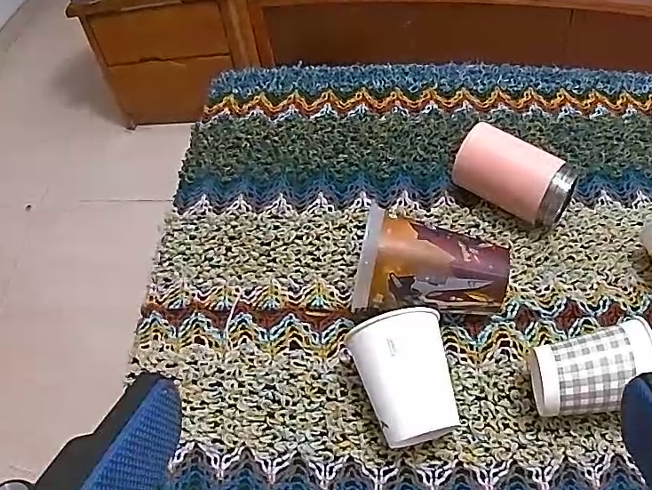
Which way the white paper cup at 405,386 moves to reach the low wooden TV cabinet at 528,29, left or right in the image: right.
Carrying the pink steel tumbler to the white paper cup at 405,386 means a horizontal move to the left in the frame.
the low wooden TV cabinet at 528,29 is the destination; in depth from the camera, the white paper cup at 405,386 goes farther
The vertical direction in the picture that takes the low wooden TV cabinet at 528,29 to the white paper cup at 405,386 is down.
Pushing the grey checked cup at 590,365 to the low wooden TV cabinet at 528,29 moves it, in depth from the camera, farther
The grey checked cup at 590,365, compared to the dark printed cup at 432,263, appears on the right side in the image.
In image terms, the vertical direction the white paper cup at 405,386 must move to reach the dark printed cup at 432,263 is up.
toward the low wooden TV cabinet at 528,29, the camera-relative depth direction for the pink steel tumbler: farther
